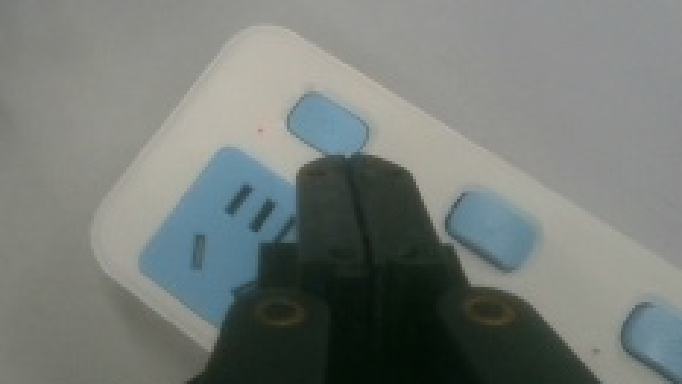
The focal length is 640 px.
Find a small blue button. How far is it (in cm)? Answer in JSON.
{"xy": [332, 130], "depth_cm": 14.5}
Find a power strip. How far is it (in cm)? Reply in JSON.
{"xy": [282, 106], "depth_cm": 14.7}
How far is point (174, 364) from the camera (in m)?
0.160
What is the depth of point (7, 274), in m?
0.168
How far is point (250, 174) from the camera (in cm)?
14.3
